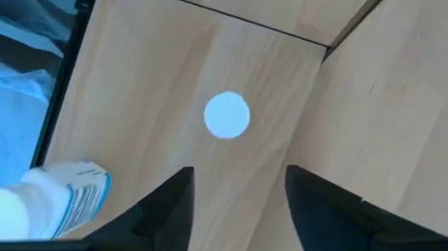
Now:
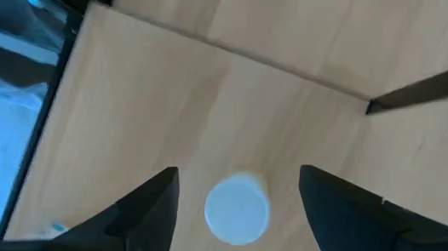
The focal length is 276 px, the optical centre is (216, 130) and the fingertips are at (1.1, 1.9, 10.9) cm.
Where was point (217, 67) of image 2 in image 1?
[210, 25]
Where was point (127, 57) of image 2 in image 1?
[136, 22]
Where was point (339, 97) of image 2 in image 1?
[303, 45]
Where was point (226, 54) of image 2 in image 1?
[217, 16]
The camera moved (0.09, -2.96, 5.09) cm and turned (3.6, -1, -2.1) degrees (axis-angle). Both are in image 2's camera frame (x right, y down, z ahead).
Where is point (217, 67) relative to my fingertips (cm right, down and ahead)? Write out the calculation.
Same point in image 1: (210, 25)
Lens distortion: small
With the camera's turn undone = (210, 25) rotated by (-3.6, 1, 2.1) degrees = (218, 44)
Disparity in y = 44 - 67 = -23 px
Pixels from centre = 44 - 130 = -86 px
Depth = (focal length × move down - pixels from centre × move ahead) / disparity = (276 × (-2.96) - (-86) × 5.09) / (-23) = (-816.96 - (-437.74)) / (-23) = -379.22 / (-23) = 16.5 cm
Right of the camera = (x - centre x) × depth / focal length = (217 - 216) × 16.5 / 276 = 0.1 cm
Down from the camera = (y - centre y) × depth / focal length = (67 - 130) × 16.5 / 276 = -3.8 cm
Offset = (right, down, depth) - fingertips = (0.1, -3.8, 16.5) - (1.1, 1.9, 10.9) = (-1.0, -5.7, 5.6) cm
Would closing now pinch that exact spot? no
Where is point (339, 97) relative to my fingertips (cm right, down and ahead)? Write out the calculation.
Same point in image 1: (303, 45)
Lens distortion: small
With the camera's turn undone = (303, 45) rotated by (-3.6, 1, 2.1) degrees = (310, 66)
Disparity in y = 66 - 97 = -31 px
Pixels from centre = 66 - 130 = -64 px
Depth = (focal length × move down - pixels from centre × move ahead) / disparity = (276 × (-2.96) - (-64) × 5.09) / (-31) = (-816.96 - (-325.76)) / (-31) = -491.2 / (-31) = 15.8 cm
Right of the camera = (x - centre x) × depth / focal length = (339 - 216) × 15.8 / 276 = 7.0 cm
Down from the camera = (y - centre y) × depth / focal length = (97 - 130) × 15.8 / 276 = -1.9 cm
Offset = (right, down, depth) - fingertips = (7.0, -1.9, 15.8) - (1.1, 1.9, 10.9) = (5.9, -3.8, 4.9) cm
Would closing now pinch that exact spot? no
